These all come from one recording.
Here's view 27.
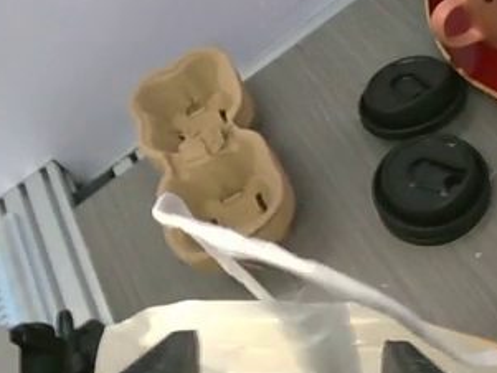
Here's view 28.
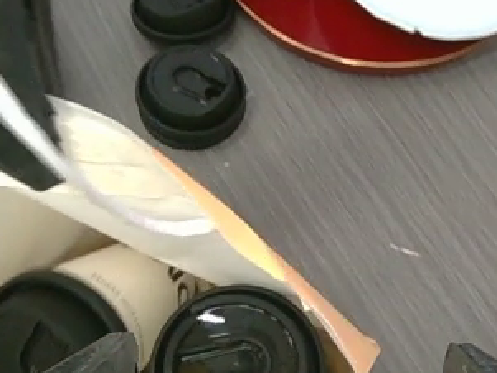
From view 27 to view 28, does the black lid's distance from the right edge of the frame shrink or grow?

grow

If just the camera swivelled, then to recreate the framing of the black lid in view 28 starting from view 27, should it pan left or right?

right

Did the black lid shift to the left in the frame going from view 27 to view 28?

yes

